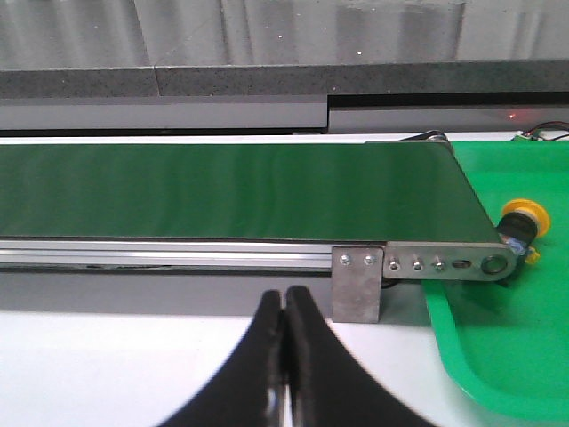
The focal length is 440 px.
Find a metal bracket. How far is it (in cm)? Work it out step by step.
Position in the image: (357, 285)
Edges: (331, 283), (379, 285)
Size in the image = √((379 - 331)² + (285 - 283)²) = 48 px
Actual size ≈ 3.3 cm
Depth = focal length · actual size / size in the image = 440 · 3.3 / 48 = 30.2 cm
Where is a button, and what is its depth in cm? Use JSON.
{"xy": [519, 222], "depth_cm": 36.0}
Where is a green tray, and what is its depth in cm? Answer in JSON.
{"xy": [516, 356], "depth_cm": 28.8}
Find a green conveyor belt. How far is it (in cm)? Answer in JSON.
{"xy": [231, 191], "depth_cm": 35.0}
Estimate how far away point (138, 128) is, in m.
0.624
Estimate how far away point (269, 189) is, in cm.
35.1
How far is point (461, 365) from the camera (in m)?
0.253
